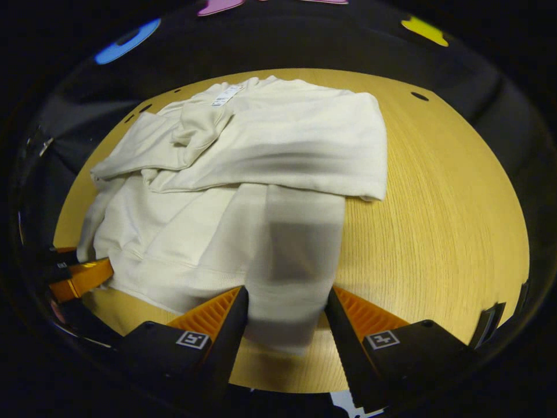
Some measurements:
The z-distance from the camera to the point at (309,218) is 145 mm.
In the real scene, the point at (196,217) and the point at (309,218) are separated by 104 mm, point to point.
Measured from the camera, the farther of the point at (196,217) and the point at (334,228) is the point at (196,217).
The distance from the camera to the point at (344,301) comes out to 104 mm.
Given the point at (138,206) and the point at (225,285), the farther one from the lens is the point at (138,206).
The point at (331,239) is at a depth of 137 mm.
